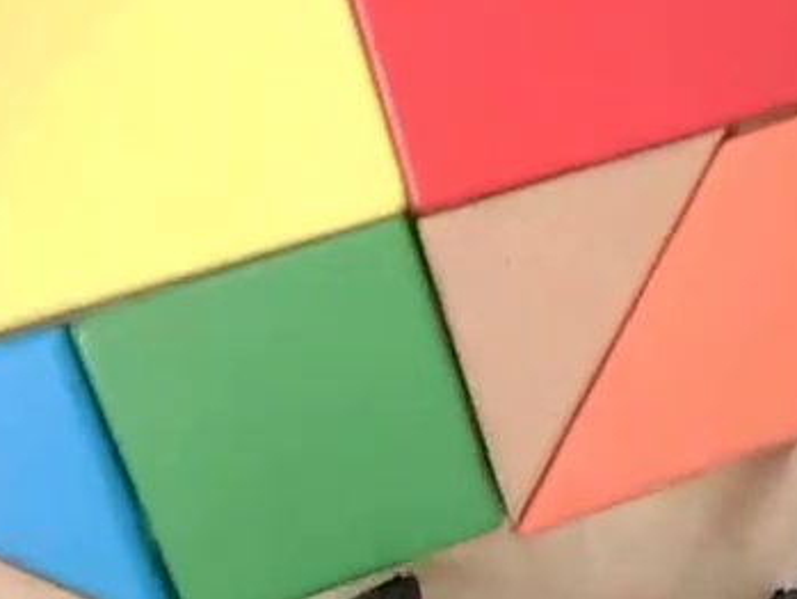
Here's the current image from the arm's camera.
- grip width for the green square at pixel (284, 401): 37 mm.
